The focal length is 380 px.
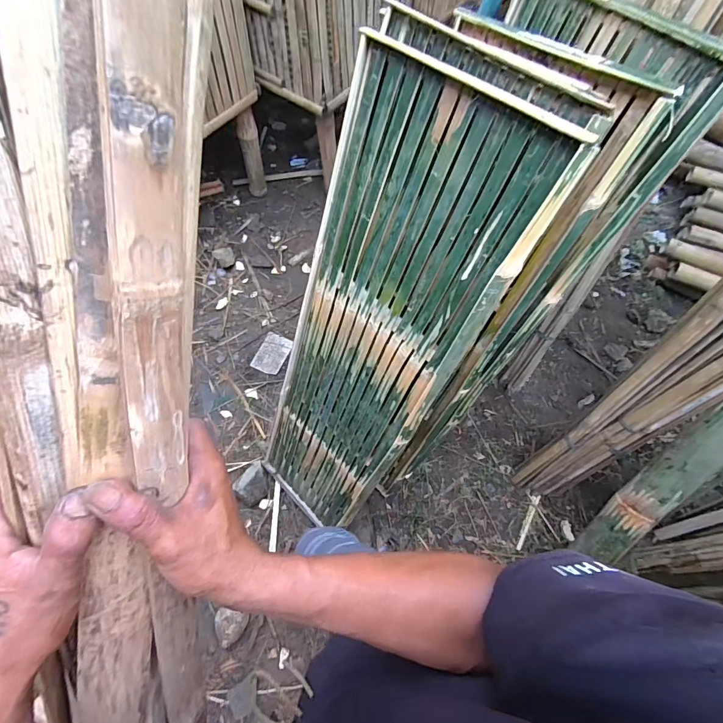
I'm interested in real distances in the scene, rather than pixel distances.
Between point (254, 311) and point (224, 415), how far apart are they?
510 millimetres

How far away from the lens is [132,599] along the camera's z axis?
0.866ft

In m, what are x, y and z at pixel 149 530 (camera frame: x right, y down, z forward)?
(-0.123, 0.097, 0.221)

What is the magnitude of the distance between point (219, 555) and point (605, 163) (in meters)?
0.74

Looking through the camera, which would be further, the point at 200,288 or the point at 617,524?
the point at 200,288

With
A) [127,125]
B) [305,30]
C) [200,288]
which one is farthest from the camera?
[200,288]

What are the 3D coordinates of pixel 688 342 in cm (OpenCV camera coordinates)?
(75.4, -4.4, 88.3)

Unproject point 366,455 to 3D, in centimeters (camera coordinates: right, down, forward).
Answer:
(1.2, 24.9, 101.4)

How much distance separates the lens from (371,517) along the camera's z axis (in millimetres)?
1347

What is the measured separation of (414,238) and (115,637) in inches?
25.05

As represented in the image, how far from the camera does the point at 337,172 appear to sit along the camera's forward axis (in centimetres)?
70.5

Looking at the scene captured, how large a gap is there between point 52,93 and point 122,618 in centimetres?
30.8

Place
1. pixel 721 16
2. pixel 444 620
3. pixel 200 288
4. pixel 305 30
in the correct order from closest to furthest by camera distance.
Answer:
1. pixel 444 620
2. pixel 721 16
3. pixel 305 30
4. pixel 200 288

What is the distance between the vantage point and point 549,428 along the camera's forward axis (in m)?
1.55

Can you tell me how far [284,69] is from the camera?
1.56 m

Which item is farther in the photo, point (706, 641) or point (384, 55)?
point (384, 55)

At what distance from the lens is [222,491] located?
27.1 cm

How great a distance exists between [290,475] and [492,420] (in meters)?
0.81

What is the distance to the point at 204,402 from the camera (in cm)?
155.6

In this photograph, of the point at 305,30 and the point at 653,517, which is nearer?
the point at 653,517

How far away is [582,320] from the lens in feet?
5.78

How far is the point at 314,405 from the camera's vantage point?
1082 millimetres

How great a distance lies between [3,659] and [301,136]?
2605mm
